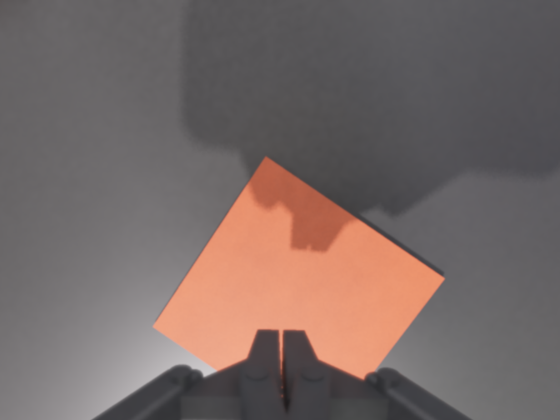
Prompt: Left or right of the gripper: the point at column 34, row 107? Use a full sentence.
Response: To bring the tool in line with the point at column 34, row 107, nudge it left.

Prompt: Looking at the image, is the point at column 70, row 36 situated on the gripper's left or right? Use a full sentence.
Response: Compared with the jaws, the point at column 70, row 36 is off to the left.

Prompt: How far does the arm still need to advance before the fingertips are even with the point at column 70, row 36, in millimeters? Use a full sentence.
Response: The forward distance from the fingertips along the gripper's pointing direction to the point at column 70, row 36 is 55 millimeters.

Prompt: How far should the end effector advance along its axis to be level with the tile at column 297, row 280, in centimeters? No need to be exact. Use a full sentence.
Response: The forward distance from the fingertips along the gripper's pointing direction to the tile at column 297, row 280 is 4 centimeters.

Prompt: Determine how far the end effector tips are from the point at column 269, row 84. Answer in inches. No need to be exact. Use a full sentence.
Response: The separation between the fingertips and the point at column 269, row 84 measures 3 inches.

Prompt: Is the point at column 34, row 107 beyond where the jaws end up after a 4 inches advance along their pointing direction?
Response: No

